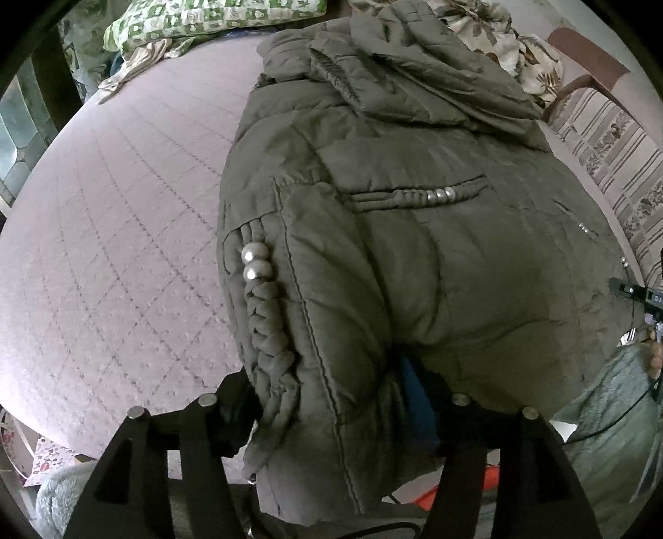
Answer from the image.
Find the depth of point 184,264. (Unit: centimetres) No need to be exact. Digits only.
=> 13
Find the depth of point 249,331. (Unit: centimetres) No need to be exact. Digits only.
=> 9
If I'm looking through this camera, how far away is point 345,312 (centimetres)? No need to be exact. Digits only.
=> 9
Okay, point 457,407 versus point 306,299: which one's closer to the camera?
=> point 457,407
